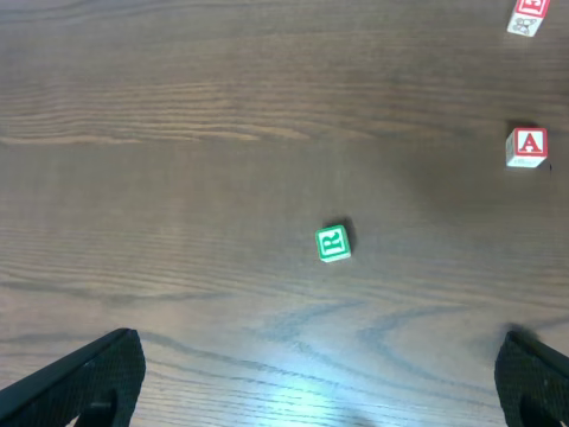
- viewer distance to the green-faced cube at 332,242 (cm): 38.7
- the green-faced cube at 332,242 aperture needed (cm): 3.0
